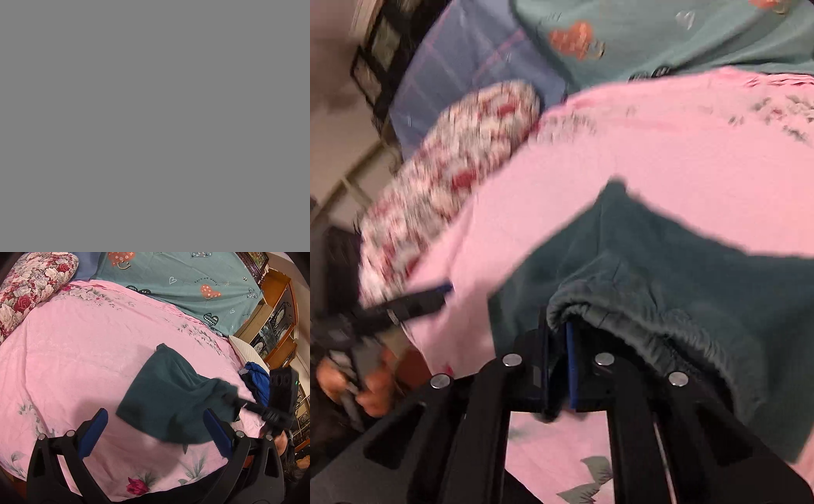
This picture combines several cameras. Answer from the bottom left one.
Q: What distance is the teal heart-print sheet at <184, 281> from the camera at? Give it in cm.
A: 53.2 centimetres.
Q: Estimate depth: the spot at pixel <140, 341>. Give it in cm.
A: 30.8 centimetres.
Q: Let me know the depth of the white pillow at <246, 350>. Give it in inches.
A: 28.7 inches.
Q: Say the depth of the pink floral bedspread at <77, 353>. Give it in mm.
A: 196 millimetres.
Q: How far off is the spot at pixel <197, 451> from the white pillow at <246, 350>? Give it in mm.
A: 923 millimetres.
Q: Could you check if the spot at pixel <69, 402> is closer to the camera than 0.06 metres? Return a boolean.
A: False
